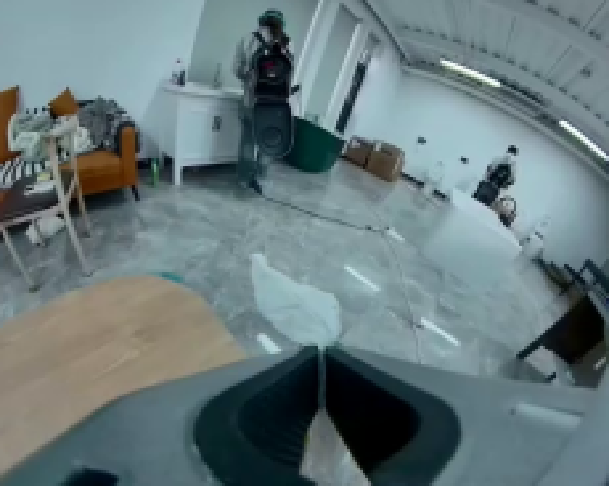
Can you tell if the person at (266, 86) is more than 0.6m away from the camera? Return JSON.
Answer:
{"value": true}
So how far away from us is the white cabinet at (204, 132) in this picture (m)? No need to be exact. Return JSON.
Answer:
{"value_m": 1.6}
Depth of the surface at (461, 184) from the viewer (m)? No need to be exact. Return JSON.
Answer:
{"value_m": 4.3}
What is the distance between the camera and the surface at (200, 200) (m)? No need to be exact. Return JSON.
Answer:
{"value_m": 1.6}
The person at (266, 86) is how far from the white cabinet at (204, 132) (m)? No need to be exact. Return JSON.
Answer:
{"value_m": 0.6}
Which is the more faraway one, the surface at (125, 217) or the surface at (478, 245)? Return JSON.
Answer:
{"value": "surface at (478, 245)"}
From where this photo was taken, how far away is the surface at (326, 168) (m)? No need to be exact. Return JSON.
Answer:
{"value_m": 3.1}
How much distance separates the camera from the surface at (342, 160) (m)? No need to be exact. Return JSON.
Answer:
{"value_m": 4.2}
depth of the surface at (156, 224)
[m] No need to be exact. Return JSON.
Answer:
{"value_m": 1.2}
